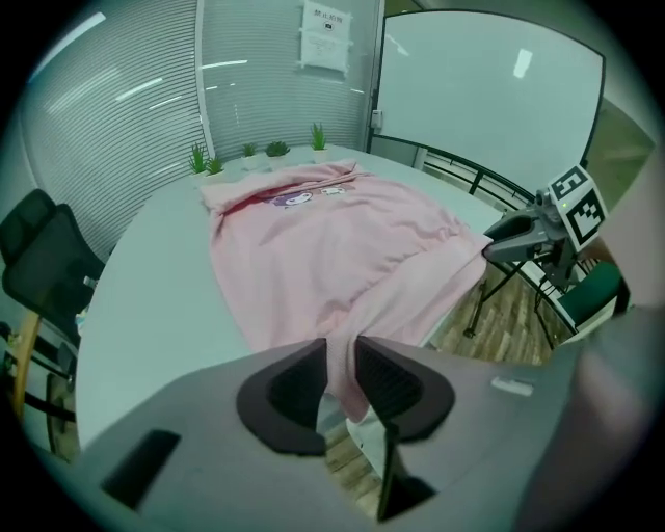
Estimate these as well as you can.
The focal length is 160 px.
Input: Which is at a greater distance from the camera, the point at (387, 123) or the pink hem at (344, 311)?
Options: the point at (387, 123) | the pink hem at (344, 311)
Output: the point at (387, 123)
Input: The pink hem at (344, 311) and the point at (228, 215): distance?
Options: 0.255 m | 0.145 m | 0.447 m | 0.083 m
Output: 0.255 m
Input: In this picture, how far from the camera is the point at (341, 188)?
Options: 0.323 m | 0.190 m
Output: 0.323 m
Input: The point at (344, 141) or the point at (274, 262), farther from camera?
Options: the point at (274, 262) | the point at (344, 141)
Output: the point at (344, 141)
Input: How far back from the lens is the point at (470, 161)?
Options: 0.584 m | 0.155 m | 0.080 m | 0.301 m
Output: 0.584 m
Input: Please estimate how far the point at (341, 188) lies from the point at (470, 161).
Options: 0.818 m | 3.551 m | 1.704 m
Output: 0.818 m
